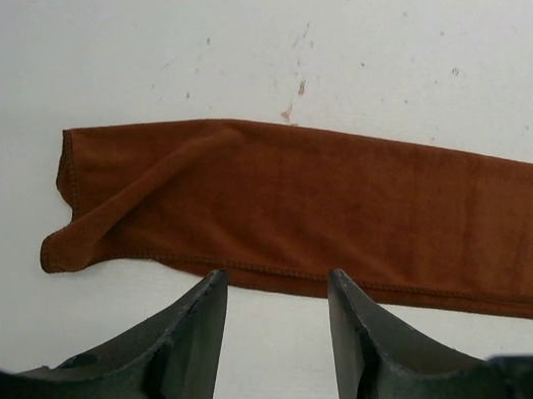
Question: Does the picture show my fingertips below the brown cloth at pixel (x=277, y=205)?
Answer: Yes.

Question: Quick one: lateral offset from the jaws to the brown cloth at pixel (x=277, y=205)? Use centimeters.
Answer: Close to 1.1 centimeters left.

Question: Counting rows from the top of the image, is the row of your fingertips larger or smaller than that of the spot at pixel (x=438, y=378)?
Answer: The row number is smaller for the fingertips.

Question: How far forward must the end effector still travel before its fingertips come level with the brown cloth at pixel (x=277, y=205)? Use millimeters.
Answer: Roughly 152 millimeters ahead of the tips.

